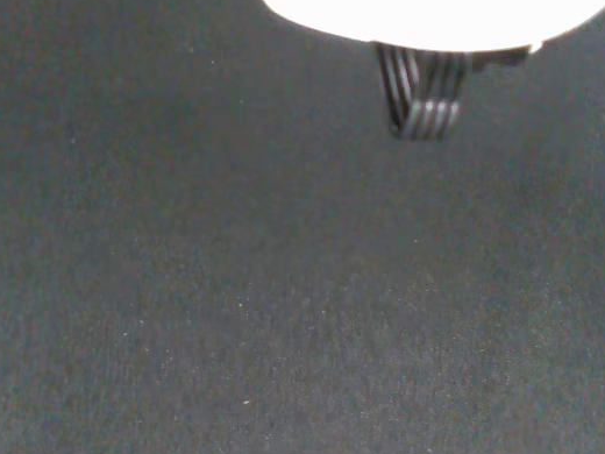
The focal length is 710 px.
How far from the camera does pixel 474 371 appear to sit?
8.87 inches

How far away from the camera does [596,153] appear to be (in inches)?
8.79

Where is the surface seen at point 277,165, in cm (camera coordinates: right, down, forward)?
(-0.8, -2.0, 22.6)

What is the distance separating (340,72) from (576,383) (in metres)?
0.122

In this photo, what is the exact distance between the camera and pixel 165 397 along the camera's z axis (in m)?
0.228

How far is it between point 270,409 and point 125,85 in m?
0.113

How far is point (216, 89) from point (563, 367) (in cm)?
13.9

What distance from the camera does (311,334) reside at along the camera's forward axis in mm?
226

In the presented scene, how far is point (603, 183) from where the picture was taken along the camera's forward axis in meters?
0.224

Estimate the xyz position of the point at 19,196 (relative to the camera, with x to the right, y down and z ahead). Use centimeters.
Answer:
(-9.1, -1.0, 22.8)

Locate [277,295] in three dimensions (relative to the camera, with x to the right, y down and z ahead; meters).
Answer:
(-0.008, 0.022, 0.227)

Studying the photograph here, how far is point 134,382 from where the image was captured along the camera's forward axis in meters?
0.228

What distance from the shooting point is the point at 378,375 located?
0.741 feet

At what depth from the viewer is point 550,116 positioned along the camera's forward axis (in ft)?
0.733

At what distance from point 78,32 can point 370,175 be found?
104mm

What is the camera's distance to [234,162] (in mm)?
226

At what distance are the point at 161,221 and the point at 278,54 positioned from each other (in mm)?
65

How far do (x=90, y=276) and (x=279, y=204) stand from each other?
6.5 centimetres
